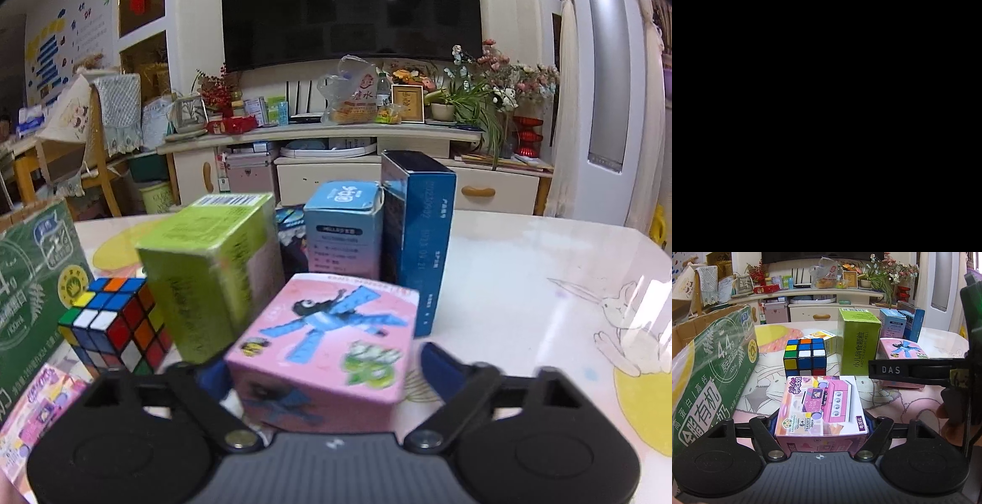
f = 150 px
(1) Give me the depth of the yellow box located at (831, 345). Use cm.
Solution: 25.4 cm
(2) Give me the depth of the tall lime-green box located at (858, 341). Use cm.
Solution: 18.6 cm
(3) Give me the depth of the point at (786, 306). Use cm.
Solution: 109.3 cm
